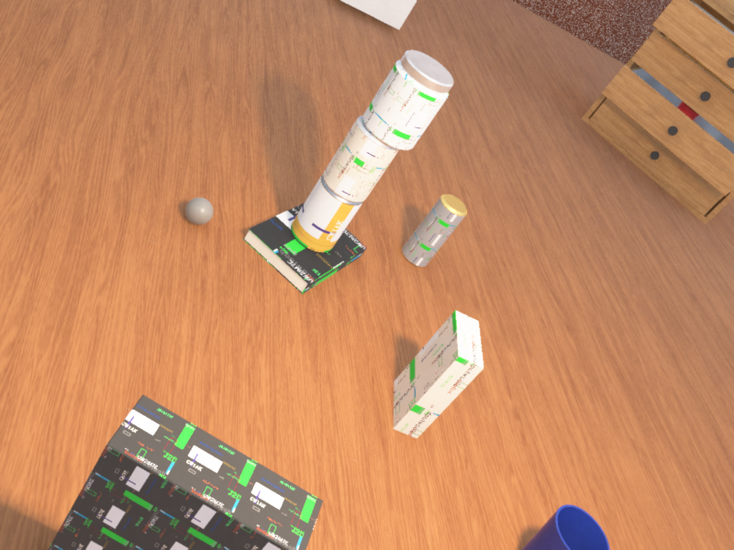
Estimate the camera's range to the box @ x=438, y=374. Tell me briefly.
The box @ x=438, y=374 appears at a camera distance of 987 millimetres.
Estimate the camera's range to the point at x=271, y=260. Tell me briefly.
The point at x=271, y=260 appears at a camera distance of 1154 millimetres.
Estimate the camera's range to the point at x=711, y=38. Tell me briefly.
The point at x=711, y=38 appears at a camera distance of 2071 millimetres.
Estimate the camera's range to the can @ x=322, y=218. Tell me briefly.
The can @ x=322, y=218 appears at a camera distance of 1153 millimetres.
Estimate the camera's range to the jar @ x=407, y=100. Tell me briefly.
The jar @ x=407, y=100 appears at a camera distance of 1022 millimetres.
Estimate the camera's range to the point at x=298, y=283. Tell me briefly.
The point at x=298, y=283 appears at a camera distance of 1144 millimetres.
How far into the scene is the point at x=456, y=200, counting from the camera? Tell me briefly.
Along the camera's viewing axis, the point at x=456, y=200 is 1316 millimetres out.
